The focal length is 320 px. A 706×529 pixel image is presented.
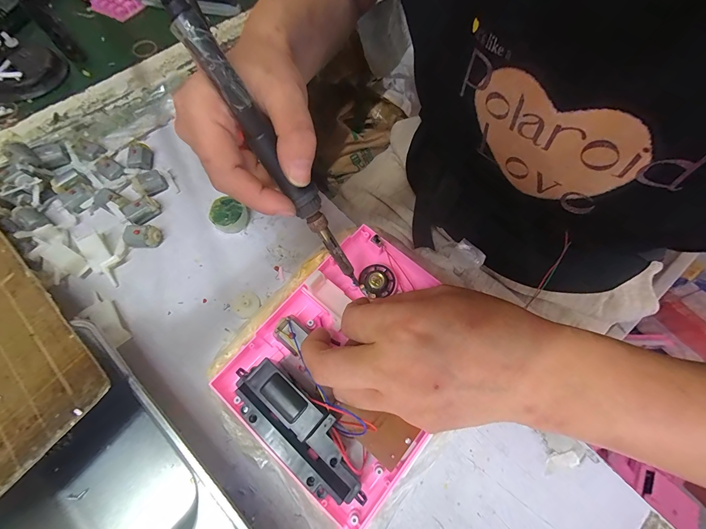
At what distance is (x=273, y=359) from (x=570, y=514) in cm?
23.7

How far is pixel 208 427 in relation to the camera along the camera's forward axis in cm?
24.1

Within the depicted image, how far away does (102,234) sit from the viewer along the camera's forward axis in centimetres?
30.3

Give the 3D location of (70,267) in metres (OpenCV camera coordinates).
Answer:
(-0.243, 0.003, 0.273)

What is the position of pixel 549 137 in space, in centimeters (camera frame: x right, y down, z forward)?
(11.6, -7.5, 18.7)

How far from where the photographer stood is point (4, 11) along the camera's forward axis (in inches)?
16.23

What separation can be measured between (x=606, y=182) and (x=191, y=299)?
1.032ft

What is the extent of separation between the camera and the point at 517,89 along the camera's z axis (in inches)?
7.08

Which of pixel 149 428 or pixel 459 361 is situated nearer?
pixel 459 361

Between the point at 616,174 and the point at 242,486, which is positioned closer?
the point at 616,174

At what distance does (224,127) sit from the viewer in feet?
0.569

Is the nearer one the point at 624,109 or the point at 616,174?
the point at 624,109

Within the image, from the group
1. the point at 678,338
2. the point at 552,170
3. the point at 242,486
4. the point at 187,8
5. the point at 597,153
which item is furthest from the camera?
the point at 678,338

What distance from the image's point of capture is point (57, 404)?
193mm

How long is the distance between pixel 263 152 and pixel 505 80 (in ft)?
0.480

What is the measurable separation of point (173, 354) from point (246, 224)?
12.9cm

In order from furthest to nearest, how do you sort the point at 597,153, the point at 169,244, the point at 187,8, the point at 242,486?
the point at 169,244, the point at 242,486, the point at 597,153, the point at 187,8

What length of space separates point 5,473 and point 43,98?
393mm

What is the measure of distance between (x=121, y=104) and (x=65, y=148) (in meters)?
0.074

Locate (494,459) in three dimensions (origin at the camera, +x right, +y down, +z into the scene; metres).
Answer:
(0.104, 0.144, 0.234)

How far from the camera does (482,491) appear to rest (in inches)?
8.96

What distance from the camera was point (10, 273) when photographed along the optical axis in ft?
0.814

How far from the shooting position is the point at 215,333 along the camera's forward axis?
270 millimetres
